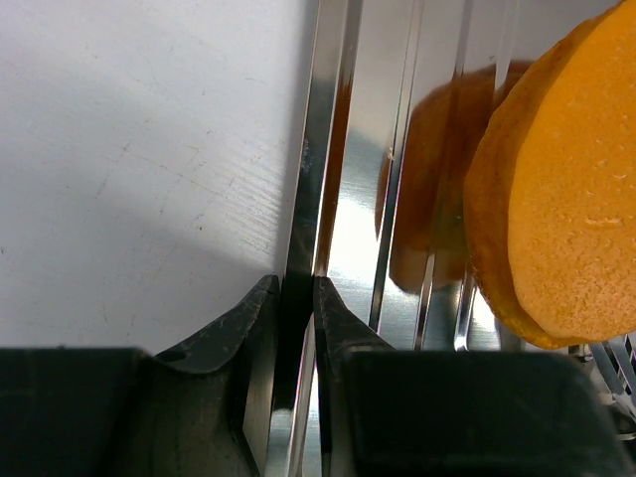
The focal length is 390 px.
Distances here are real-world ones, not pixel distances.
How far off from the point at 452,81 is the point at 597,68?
0.051m

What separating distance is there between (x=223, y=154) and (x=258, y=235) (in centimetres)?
3.2

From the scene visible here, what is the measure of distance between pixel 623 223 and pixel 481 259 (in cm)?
4.6

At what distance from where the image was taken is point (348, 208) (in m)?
0.152

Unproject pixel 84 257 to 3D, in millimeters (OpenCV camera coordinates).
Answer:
(-76, 5, 131)

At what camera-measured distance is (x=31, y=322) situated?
130mm

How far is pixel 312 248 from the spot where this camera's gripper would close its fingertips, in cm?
1.5

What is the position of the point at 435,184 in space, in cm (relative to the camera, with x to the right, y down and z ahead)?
(5.1, -2.4, 16.0)

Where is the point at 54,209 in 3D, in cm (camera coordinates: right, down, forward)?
(-8.4, -1.1, 12.7)

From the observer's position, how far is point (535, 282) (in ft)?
0.395

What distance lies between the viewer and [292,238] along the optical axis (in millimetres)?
148

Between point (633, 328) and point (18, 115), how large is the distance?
0.212 meters

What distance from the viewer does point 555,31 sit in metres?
0.163

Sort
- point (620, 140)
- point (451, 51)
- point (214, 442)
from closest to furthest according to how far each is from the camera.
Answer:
point (214, 442) < point (620, 140) < point (451, 51)

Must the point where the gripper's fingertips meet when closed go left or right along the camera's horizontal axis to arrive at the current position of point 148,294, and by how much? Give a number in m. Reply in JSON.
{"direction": "left", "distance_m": 0.052}

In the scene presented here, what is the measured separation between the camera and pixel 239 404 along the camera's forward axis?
6.8cm

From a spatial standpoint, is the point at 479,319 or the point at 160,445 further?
the point at 479,319

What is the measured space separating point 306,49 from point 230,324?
10.2cm

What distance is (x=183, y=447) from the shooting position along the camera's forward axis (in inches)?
1.98

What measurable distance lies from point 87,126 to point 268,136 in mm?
60

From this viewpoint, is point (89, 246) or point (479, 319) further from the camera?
point (479, 319)

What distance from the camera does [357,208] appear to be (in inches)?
6.03

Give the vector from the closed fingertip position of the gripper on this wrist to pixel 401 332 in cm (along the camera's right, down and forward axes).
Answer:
(4.4, 2.2, 1.7)

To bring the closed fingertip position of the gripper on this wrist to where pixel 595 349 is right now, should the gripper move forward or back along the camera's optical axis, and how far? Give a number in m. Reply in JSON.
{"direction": "forward", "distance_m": 0.033}

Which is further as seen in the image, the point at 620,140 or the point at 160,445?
the point at 620,140

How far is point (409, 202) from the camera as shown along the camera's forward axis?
0.520 feet

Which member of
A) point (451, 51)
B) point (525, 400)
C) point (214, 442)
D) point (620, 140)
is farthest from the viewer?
point (451, 51)
